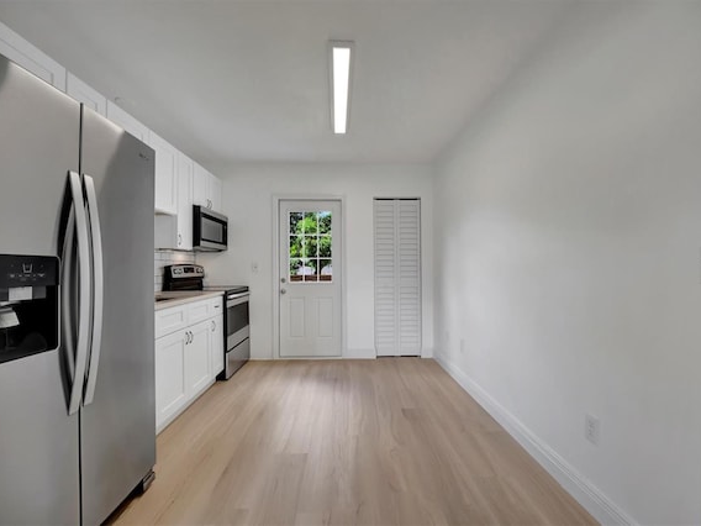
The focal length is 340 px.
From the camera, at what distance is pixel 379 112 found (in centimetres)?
296

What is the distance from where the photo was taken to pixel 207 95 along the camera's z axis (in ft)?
8.65

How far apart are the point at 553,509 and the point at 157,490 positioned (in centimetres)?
199

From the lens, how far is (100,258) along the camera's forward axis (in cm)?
135

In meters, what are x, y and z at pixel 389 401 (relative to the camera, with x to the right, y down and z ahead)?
(0.34, 1.20, 2.98)

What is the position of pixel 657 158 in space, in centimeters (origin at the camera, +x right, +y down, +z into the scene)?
(116, -40, 130)

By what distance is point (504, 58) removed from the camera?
7.18 ft

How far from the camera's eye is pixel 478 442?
7.50 feet

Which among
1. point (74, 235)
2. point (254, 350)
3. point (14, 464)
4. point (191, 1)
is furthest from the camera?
point (254, 350)

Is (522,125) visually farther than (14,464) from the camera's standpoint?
Yes

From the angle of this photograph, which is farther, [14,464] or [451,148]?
[451,148]

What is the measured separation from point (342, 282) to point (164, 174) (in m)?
2.32

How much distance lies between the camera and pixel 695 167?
117 centimetres

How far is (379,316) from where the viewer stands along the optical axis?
4.47m

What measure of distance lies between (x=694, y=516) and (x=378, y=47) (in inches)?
101

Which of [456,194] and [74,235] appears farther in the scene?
[456,194]

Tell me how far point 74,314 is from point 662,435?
2.23 metres

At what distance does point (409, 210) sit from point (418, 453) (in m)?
3.02

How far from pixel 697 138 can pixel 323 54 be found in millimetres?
1875

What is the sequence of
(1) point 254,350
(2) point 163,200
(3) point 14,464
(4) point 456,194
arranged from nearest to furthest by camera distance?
(3) point 14,464
(2) point 163,200
(4) point 456,194
(1) point 254,350

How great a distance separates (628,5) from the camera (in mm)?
1425

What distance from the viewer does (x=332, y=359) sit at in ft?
14.3

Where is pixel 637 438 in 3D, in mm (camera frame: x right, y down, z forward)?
(1160, 711, 1389)
